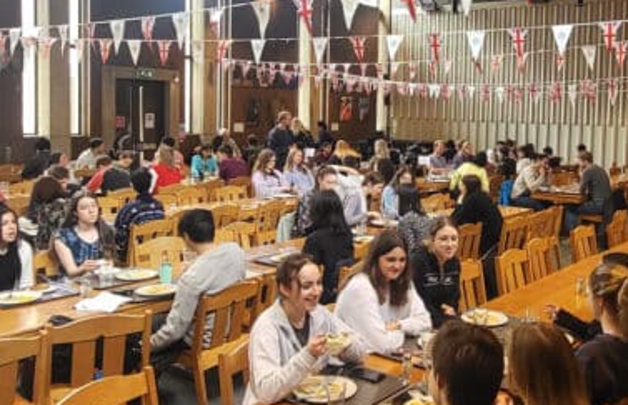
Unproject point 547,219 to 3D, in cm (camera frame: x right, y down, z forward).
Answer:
(255, 18, 718)

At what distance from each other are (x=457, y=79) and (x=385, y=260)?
17.3 m

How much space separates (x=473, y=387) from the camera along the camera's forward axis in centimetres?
183

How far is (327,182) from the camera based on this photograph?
21.8 feet

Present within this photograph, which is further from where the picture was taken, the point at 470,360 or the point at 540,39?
the point at 540,39

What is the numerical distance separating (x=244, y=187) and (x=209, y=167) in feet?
7.40

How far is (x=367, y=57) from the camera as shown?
20.5m

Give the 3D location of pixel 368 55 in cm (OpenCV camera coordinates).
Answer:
(172, -455, 2051)

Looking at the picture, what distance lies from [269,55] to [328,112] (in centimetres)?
269

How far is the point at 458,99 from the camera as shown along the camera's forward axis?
1979 centimetres

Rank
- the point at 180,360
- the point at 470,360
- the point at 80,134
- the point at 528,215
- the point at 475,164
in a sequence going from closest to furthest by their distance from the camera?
the point at 470,360 → the point at 180,360 → the point at 528,215 → the point at 475,164 → the point at 80,134

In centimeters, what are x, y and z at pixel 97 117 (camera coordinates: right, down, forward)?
(-450, -182, 1462)

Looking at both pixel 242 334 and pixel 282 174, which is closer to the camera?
pixel 242 334

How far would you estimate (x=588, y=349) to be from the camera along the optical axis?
280cm

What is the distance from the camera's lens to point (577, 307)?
159 inches

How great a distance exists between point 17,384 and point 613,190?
9.05 metres

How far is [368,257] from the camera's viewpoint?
364cm

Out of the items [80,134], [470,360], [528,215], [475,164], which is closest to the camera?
[470,360]

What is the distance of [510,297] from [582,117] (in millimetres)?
14784

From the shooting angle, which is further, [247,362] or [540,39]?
[540,39]

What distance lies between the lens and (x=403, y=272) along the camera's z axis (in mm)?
3648

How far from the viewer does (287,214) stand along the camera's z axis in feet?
23.8

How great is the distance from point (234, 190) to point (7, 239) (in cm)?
476
